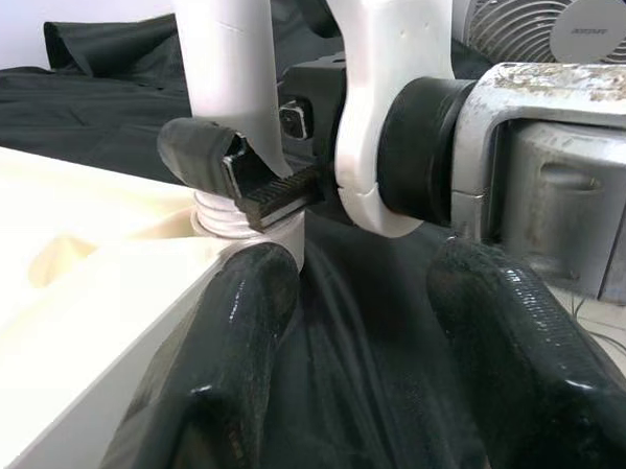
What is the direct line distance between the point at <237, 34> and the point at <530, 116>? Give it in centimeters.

8.9 cm.

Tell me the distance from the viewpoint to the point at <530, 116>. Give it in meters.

0.088 m.

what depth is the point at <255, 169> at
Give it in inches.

5.3 in.

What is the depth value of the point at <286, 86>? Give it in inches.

5.5 in.

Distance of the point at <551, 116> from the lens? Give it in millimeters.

86 mm.

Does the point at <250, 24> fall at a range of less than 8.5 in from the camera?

Yes.

